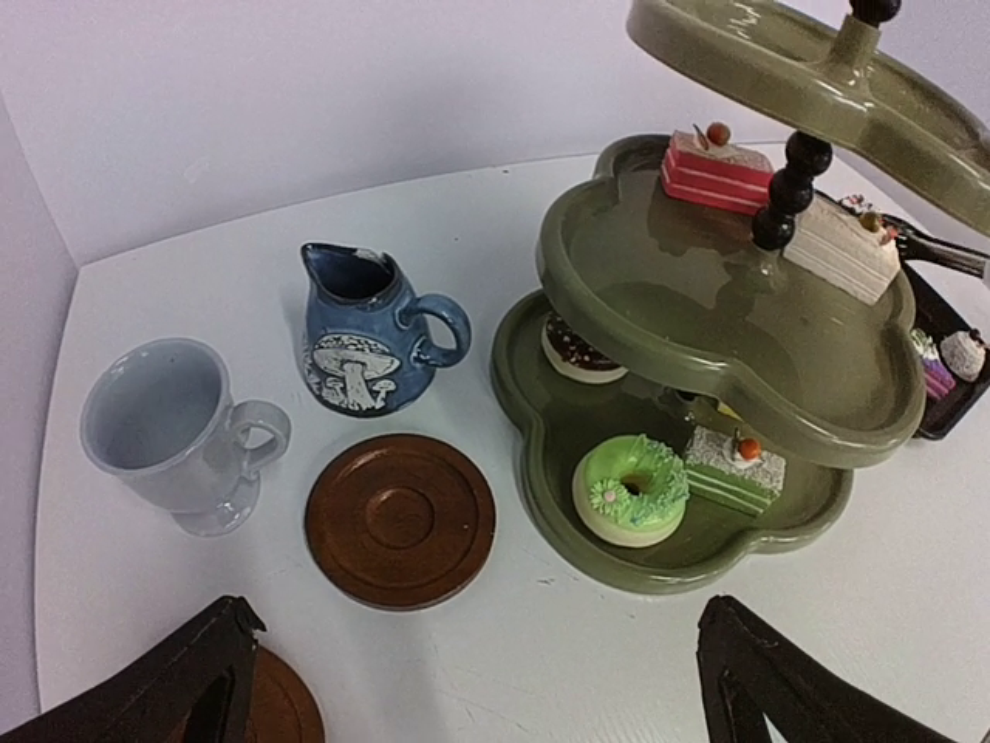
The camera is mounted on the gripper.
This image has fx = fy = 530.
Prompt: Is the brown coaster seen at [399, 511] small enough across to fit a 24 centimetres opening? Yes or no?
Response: yes

